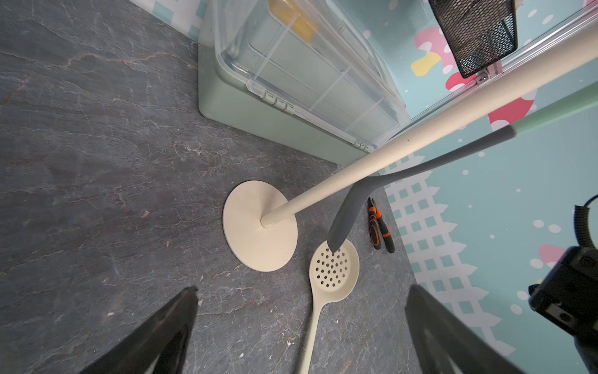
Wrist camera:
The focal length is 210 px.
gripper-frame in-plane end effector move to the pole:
4.6 in right, then 2.2 in up.
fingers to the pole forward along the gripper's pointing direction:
3.9 in.
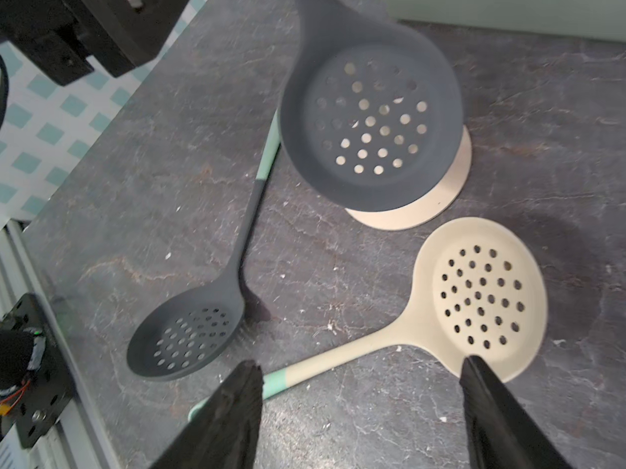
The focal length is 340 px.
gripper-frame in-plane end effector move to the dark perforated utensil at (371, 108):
0.2 in right, then 1.6 in up.
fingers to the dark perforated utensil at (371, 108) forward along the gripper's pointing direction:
5.8 in.
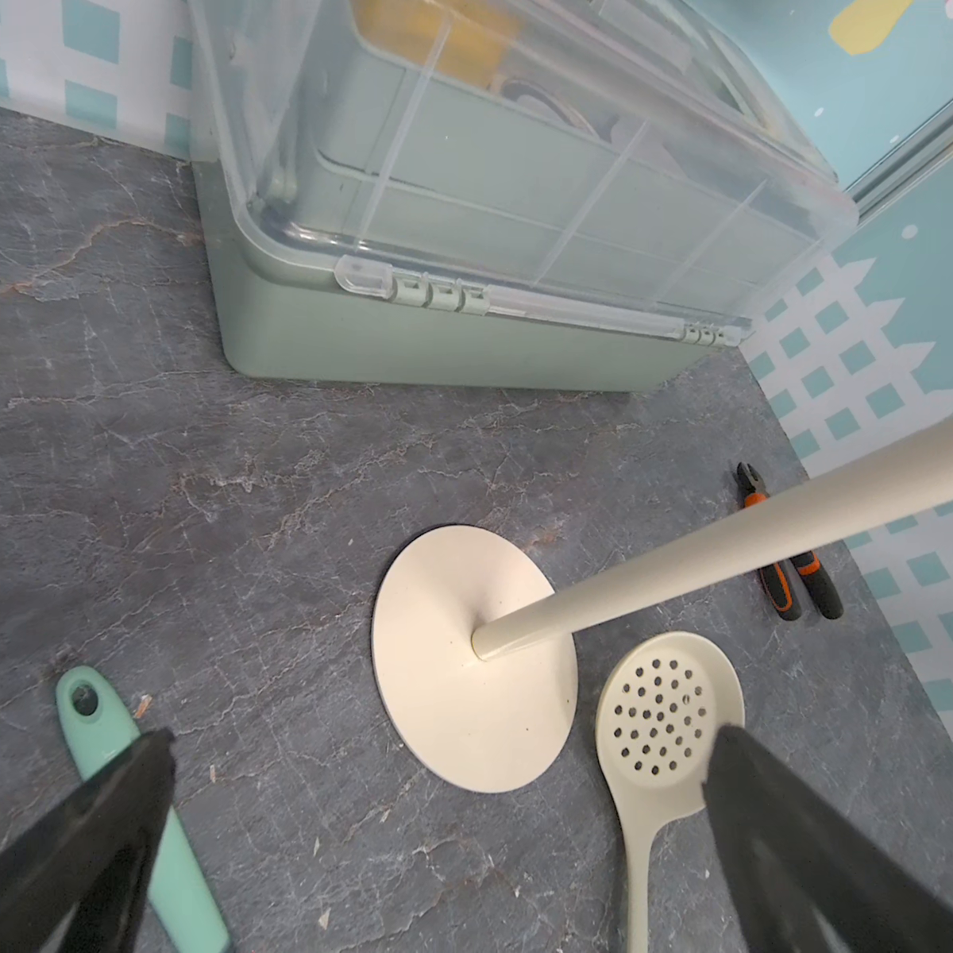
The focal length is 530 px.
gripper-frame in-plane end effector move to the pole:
4.8 in right, then 1.2 in up.
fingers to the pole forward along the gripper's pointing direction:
2.0 in.
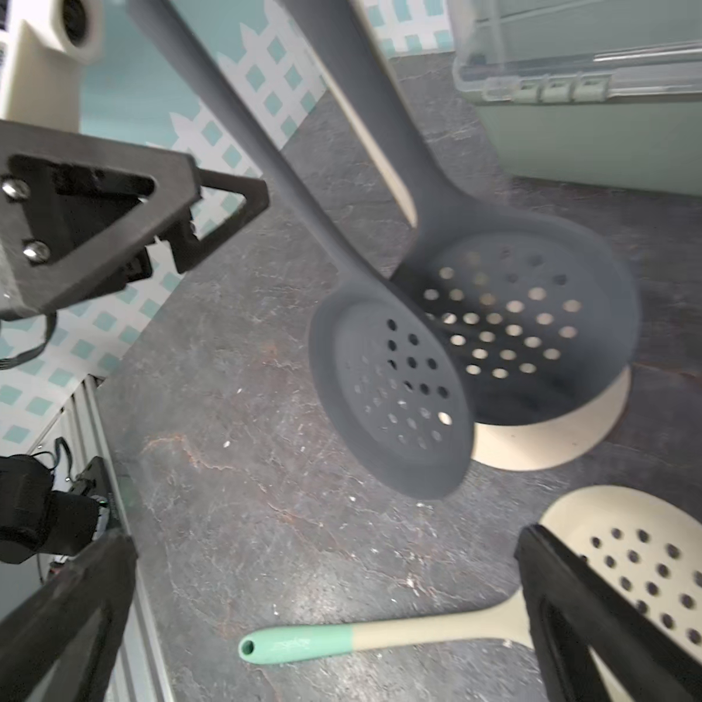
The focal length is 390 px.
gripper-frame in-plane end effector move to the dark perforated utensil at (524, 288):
3.4 in right, then 1.2 in up.
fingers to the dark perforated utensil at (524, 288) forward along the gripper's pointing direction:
3.9 in.
